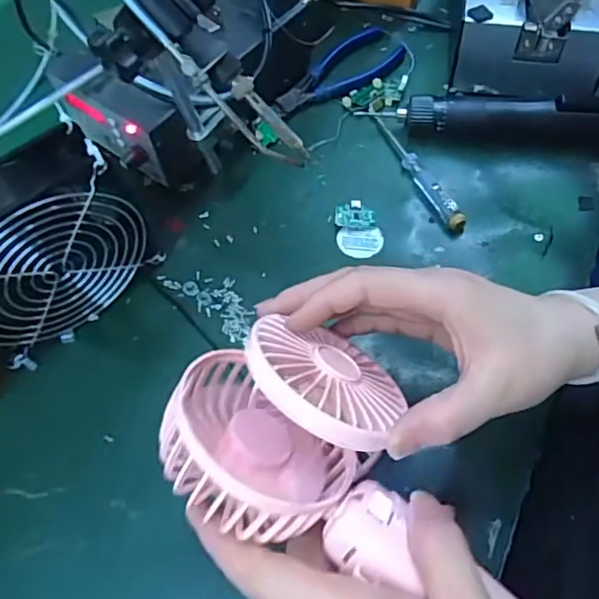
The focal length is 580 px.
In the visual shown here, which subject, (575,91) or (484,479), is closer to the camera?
(484,479)

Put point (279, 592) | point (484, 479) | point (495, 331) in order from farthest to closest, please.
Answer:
point (484, 479) → point (495, 331) → point (279, 592)

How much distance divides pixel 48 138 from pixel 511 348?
0.29 meters

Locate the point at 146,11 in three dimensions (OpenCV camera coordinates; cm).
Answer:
(-7.9, -15.0, 29.4)

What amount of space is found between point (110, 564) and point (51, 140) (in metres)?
0.24

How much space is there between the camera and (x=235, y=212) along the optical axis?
0.45 m

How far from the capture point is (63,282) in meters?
0.38

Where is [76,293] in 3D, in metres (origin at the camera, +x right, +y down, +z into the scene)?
(-0.139, -0.007, 0.386)

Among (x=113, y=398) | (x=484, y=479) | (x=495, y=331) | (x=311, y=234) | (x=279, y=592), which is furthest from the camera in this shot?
(x=311, y=234)

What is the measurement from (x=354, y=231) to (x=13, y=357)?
9.54 inches

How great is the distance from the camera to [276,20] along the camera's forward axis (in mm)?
439

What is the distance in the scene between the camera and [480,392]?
267 mm

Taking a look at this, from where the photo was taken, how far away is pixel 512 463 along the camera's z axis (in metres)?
0.35

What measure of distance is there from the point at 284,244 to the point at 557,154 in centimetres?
23.8

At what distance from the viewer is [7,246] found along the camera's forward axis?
0.34m

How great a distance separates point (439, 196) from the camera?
1.409ft

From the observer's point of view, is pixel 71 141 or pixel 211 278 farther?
pixel 211 278

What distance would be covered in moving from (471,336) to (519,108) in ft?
0.83

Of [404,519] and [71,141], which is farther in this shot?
[71,141]

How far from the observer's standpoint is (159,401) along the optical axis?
38.7 cm

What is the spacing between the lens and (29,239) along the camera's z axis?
0.34m

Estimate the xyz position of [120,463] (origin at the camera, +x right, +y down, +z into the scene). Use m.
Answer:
(-0.104, 0.095, 0.373)

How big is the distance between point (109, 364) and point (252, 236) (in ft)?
0.42
